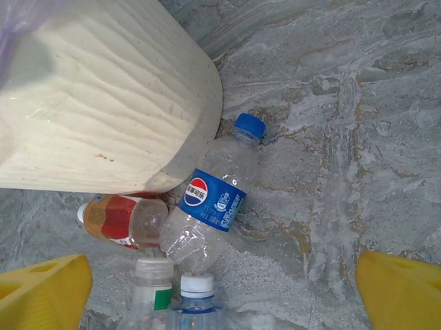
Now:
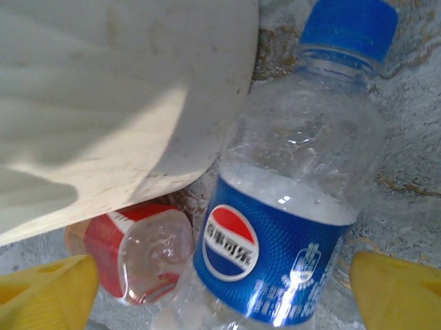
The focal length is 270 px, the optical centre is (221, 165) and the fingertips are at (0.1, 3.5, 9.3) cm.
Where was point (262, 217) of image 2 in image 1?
[210, 181]
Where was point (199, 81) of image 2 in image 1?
[192, 133]
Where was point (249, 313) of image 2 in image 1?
[200, 218]
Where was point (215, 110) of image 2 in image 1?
[196, 147]
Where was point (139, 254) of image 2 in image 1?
[141, 216]
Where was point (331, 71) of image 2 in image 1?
[243, 138]
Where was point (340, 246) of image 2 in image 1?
[238, 200]
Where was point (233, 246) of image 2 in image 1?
[197, 192]
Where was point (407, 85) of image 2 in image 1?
[271, 148]
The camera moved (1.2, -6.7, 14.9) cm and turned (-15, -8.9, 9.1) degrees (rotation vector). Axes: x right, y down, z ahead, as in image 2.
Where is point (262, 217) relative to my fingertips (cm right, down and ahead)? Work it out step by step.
In image 1: (210, 181)
Lens distortion: small
Without the rotation = (210, 181) rotated by (15, 8.9, -9.1) degrees = (249, 108)
Parallax in y = 108 - 217 = -109 px
Pixels from centre = 108 - 165 = -57 px
Depth = (focal length · move down - pixels from centre · move ahead) / parallax = (270 · (-6.7) - (-57) · 14.9) / (-109) = (-1809 - (-849.3)) / (-109) = -959.7 / (-109) = 8.8 cm
Right of the camera = (x - centre x) · depth / focal length = (262 - 221) · 8.8 / 270 = 1.3 cm
Down from the camera = (y - centre y) · depth / focal length = (217 - 165) · 8.8 / 270 = 1.7 cm
From the fingertips = (right, down, depth) - fingertips = (1.3, 1.7, 8.8) - (0.1, 3.5, 9.3) = (1.2, -1.8, -0.5) cm
If I closed now, would that point be between the fingertips? no
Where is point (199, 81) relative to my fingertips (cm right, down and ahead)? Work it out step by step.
In image 1: (192, 133)
Lens distortion: small
Without the rotation = (192, 133) rotated by (15, 8.9, -9.1) degrees = (223, 60)
Parallax in x = 223 - 199 = 24 px
Pixels from centre = 223 - 221 = 2 px
Depth = (focal length · move right - pixels from centre · move ahead) / parallax = (270 · 1.2 - 2 · 14.9) / 24 = (324 - 29.8) / 24 = 294.2 / 24 = 12.3 cm
Right of the camera = (x - centre x) · depth / focal length = (199 - 221) · 12.3 / 270 = -1.0 cm
Down from the camera = (y - centre y) · depth / focal length = (81 - 165) · 12.3 / 270 = -3.8 cm
From the fingertips = (right, down, depth) - fingertips = (-1.0, -3.8, 12.3) - (0.1, 3.5, 9.3) = (-1.1, -7.3, 3.0) cm
If I closed now, would that point be between the fingertips? no
